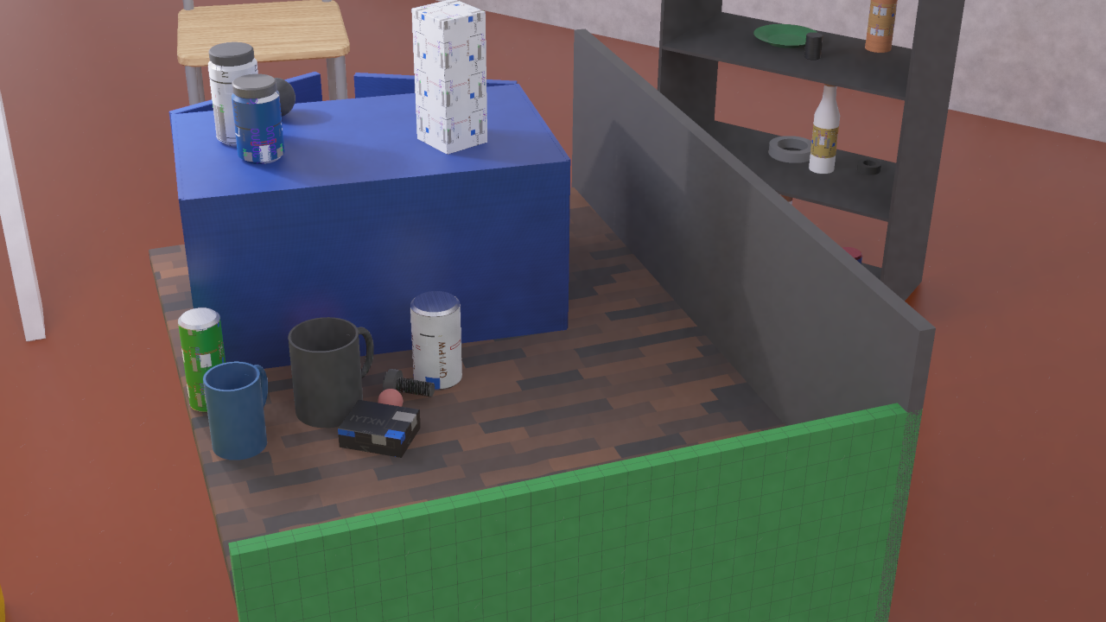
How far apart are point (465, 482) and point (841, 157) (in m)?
2.018

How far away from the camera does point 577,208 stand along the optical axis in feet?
7.976

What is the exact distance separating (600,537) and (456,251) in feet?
1.941

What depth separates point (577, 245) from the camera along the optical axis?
90.96 inches

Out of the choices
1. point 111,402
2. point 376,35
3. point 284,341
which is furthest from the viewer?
point 376,35

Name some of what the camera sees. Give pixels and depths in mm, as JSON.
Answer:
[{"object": "mug", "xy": [327, 371], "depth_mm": 1812}, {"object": "can", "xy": [436, 339], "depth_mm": 1888}]

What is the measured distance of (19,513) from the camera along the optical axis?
273.6cm

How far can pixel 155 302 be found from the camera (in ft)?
11.329

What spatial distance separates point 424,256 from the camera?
77.07 inches

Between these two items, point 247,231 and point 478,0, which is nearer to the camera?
point 247,231

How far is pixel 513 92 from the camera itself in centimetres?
216.5

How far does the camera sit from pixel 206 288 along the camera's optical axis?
189.6 centimetres

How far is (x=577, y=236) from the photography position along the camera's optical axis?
2340 millimetres

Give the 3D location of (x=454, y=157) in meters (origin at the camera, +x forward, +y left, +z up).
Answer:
(1.951, 0.135, 0.210)

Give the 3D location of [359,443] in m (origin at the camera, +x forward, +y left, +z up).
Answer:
(1.803, 0.245, -0.168)

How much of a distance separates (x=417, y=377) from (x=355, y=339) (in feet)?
0.455

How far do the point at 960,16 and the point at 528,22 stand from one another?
235.8cm

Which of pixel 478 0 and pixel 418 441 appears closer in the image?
pixel 418 441
